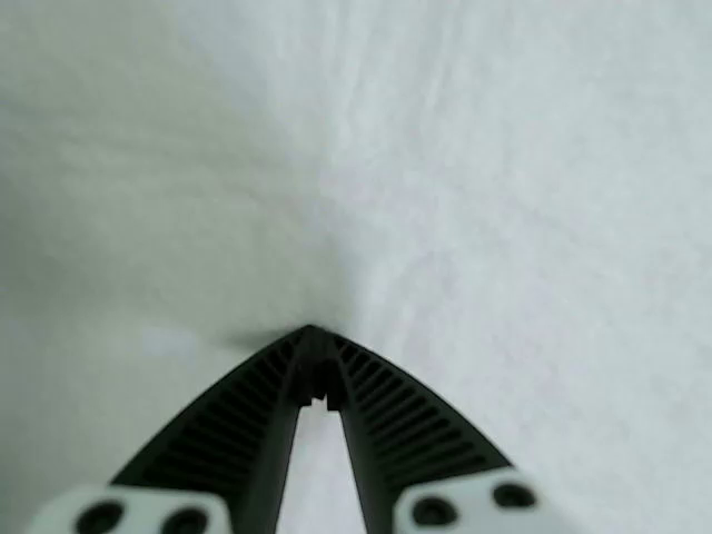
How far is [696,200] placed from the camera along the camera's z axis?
0.15 metres

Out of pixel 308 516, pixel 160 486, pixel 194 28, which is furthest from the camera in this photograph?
pixel 308 516

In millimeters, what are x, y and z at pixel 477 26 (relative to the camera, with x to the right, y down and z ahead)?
(30, -60, 126)

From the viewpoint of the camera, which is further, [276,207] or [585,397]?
[585,397]

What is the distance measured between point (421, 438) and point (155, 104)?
9.1cm

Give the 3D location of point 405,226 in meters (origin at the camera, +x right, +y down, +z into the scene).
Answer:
(0.014, -0.012, 0.142)

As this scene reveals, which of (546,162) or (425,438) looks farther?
(546,162)

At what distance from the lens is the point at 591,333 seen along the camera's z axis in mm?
165

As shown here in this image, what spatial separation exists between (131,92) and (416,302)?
3.70 inches

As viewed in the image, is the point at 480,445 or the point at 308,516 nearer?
the point at 480,445

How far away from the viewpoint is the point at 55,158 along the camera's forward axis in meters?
0.12

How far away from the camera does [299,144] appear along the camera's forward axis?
0.408 feet

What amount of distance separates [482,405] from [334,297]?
0.226ft

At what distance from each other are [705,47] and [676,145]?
2.6 cm

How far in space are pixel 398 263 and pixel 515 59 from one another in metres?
0.06

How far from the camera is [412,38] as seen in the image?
0.400 feet

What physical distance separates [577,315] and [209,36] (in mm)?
134

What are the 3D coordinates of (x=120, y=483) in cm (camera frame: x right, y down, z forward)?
(-3.7, 3.4, 8.0)

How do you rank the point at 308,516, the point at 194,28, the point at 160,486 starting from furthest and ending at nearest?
1. the point at 308,516
2. the point at 194,28
3. the point at 160,486

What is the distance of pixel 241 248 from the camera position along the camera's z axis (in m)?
0.13

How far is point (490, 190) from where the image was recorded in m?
0.14

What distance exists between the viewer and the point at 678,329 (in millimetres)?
169

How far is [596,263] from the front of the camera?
0.16m
